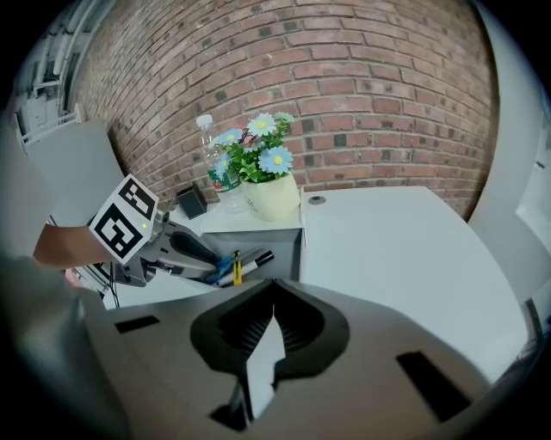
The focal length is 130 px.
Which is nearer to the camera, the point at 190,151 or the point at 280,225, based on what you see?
the point at 280,225

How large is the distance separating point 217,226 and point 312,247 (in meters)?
0.222

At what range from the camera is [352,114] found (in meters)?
0.313

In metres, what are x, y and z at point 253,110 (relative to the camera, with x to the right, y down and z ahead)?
(-0.077, -0.350, 0.352)

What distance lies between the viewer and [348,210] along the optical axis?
34.3 centimetres

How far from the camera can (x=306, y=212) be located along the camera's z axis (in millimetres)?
379

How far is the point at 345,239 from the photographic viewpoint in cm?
27.0

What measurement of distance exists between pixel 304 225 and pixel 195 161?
1.788ft

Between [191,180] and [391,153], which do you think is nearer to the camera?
[391,153]

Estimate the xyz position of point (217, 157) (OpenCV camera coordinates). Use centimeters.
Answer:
(-12.0, -11.9, 23.5)

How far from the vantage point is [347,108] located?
1.002 ft

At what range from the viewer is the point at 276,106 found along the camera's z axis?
0.337 metres

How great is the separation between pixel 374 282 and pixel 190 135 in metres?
0.721

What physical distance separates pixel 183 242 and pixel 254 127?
0.220m

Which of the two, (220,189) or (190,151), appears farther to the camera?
(190,151)

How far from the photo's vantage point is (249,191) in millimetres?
242

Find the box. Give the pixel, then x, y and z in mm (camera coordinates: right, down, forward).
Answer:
[281, 243], at (9, 60, 286)

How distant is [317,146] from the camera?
0.398 m
